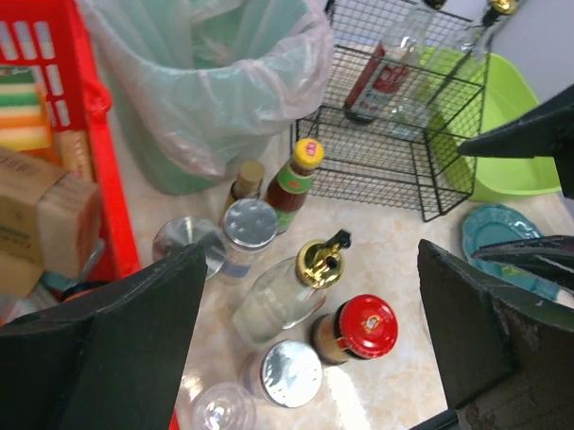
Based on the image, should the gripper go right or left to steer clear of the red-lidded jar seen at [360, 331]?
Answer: Left.
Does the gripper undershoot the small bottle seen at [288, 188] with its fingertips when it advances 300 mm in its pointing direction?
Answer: Nope.
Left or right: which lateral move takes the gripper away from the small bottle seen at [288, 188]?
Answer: Right.
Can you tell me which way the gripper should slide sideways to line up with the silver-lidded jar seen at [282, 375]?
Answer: Left.
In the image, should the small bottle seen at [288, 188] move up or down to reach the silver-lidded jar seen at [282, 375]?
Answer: Down.
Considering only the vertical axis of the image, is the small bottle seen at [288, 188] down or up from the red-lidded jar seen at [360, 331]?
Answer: Up.
